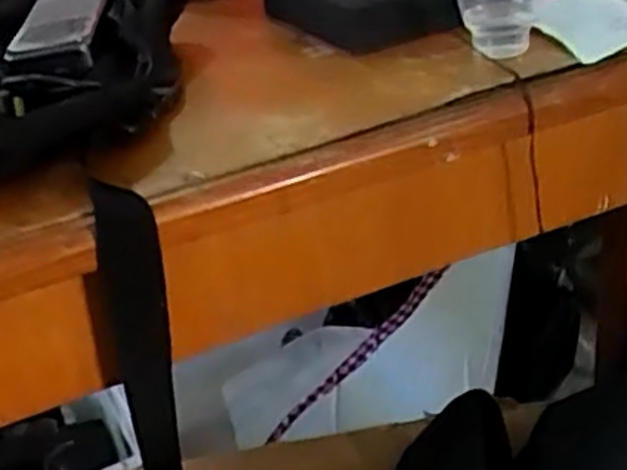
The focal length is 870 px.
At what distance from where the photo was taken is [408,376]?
997 millimetres

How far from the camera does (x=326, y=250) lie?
0.528 m

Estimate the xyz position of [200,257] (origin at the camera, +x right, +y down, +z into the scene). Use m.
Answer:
(-0.062, 0.013, 0.482)

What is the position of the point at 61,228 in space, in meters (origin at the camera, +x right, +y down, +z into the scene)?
(-0.127, -0.003, 0.446)

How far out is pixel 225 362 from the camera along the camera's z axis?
115.1 cm

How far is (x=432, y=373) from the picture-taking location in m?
0.992

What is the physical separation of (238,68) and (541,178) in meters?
0.223

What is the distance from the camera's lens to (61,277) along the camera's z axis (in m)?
0.447

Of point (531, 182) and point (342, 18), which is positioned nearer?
point (531, 182)

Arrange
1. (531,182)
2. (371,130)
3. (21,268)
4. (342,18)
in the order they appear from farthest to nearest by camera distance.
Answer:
(342,18)
(531,182)
(371,130)
(21,268)

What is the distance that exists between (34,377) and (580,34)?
1.329ft

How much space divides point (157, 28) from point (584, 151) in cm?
30.4

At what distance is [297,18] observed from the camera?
658 mm

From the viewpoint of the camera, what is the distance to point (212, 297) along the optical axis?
1.667ft

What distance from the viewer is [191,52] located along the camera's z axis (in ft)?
2.117

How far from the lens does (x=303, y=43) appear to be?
627 mm

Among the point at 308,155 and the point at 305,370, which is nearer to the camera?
the point at 308,155

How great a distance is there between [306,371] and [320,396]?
0.108 meters

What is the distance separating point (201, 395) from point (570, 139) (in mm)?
724

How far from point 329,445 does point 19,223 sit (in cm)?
32.9

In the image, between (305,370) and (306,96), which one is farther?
(305,370)

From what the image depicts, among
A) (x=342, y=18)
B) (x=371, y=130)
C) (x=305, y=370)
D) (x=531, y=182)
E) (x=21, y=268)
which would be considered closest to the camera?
(x=21, y=268)

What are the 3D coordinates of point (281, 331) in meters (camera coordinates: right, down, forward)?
(-0.041, 0.125, 1.120)
